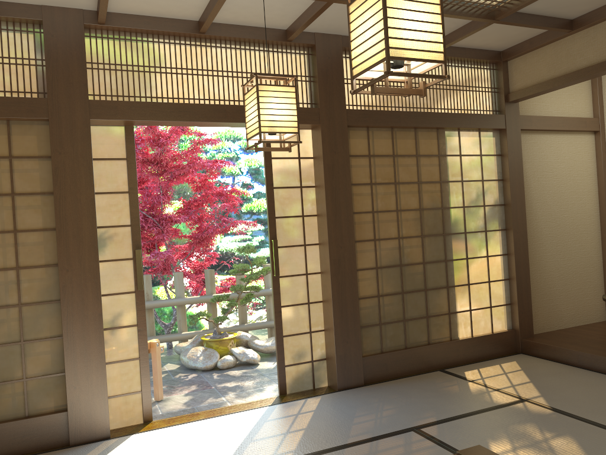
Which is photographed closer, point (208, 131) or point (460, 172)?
point (460, 172)

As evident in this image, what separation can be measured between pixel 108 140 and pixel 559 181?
4505mm

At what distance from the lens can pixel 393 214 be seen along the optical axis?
15.6 ft

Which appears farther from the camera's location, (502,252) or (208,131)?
(208,131)

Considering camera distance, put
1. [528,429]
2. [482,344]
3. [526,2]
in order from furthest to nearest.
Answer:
[482,344] > [526,2] > [528,429]

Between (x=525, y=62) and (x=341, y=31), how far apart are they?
192 cm

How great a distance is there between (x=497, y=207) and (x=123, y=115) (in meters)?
3.61

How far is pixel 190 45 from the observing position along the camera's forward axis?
4048 millimetres

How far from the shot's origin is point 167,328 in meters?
7.39

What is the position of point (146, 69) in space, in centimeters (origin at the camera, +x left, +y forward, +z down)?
(117, 391, -118)

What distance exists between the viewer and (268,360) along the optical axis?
5.97 meters

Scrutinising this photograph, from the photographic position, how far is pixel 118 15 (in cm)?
376

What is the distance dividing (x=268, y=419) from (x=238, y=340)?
263cm

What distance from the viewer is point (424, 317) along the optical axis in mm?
4847

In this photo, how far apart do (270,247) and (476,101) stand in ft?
8.40

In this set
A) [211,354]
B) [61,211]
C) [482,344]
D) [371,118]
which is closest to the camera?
[61,211]

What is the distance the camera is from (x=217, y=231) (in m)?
7.16

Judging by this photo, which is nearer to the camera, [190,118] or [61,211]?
[61,211]

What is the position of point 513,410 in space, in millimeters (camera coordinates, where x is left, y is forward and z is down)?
(-1476, 3682, 1281)

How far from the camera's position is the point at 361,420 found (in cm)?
367

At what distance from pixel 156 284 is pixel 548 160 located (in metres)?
7.25

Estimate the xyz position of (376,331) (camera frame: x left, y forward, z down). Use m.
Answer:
(-0.65, 4.65, 0.92)

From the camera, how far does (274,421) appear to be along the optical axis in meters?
3.76
